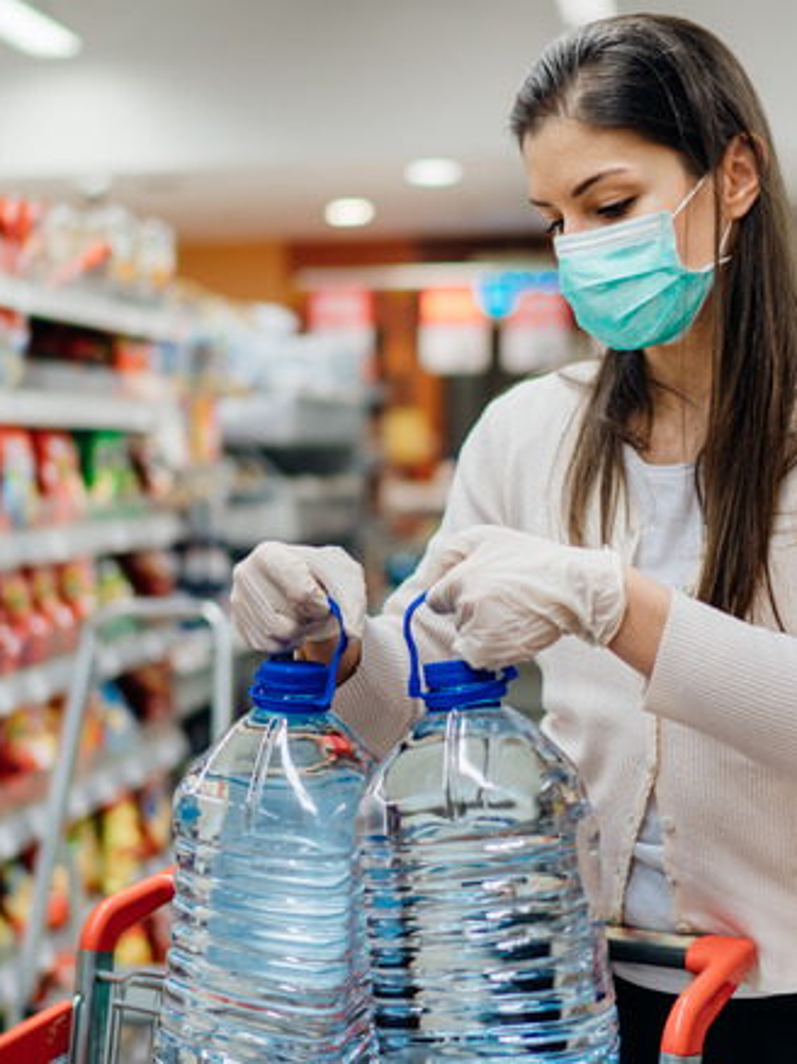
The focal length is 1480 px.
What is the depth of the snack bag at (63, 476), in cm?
425.4
